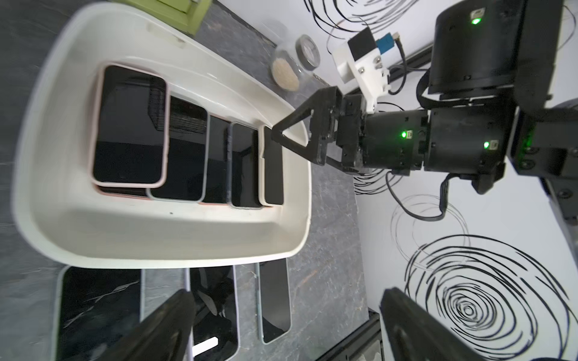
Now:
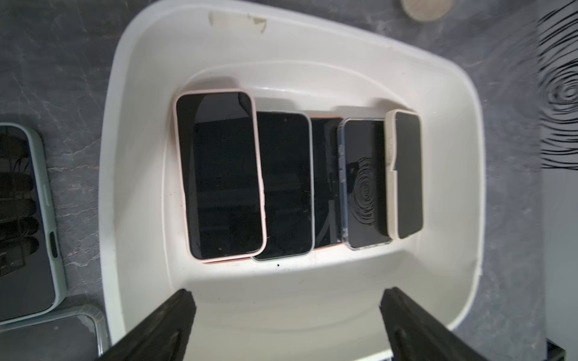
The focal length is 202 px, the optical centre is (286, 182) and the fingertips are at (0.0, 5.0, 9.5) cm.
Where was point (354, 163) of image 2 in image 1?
[238, 151]
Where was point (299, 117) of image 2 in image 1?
[201, 109]
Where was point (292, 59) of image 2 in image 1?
[200, 73]
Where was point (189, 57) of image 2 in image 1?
[124, 42]
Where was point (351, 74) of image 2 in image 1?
[238, 96]
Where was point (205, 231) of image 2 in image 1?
[109, 160]
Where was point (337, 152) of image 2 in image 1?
[227, 141]
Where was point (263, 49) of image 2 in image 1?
[180, 59]
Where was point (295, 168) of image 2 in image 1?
[195, 140]
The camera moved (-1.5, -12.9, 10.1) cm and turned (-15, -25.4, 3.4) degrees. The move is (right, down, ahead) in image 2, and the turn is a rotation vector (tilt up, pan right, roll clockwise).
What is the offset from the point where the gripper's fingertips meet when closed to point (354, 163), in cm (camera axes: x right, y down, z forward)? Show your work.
Match in image 1: (238, 151)
Lens distortion: small
Without the rotation = (238, 151) rotated by (15, 25.4, -3.4) degrees = (326, 93)
Parallax in y = 93 - 163 = -70 px
Pixels from centre = 93 - 182 = -89 px
Depth = (focal length × move down - pixels from centre × move ahead) / parallax = (202 × (-12.9) - (-89) × 10.1) / (-70) = (-2605.8 - (-898.9)) / (-70) = -1706.9 / (-70) = 24.4 cm
Right of the camera ≈ 8.2 cm
Down from the camera ≈ -2.1 cm
Offset = (right, down, depth) - fingertips = (8.2, -2.1, 24.4) - (0.0, 5.0, 9.5) = (8.2, -7.1, 14.9) cm
Is that point where the fingertips would close? no
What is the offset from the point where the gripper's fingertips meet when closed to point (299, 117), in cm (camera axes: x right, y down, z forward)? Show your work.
Match in image 1: (201, 109)
Lens distortion: small
Without the rotation = (201, 109) rotated by (15, 25.4, -3.4) degrees = (285, 54)
Parallax in y = 54 - 117 = -63 px
Pixels from centre = 54 - 182 = -128 px
Depth = (focal length × move down - pixels from centre × move ahead) / parallax = (202 × (-12.9) - (-128) × 10.1) / (-63) = (-2605.8 - (-1292.8)) / (-63) = -1313 / (-63) = 20.8 cm
Right of the camera ≈ 1.3 cm
Down from the camera ≈ -6.2 cm
Offset = (right, down, depth) - fingertips = (1.3, -6.2, 20.8) - (0.0, 5.0, 9.5) = (1.3, -11.2, 11.3) cm
Is that point where the fingertips would close? no
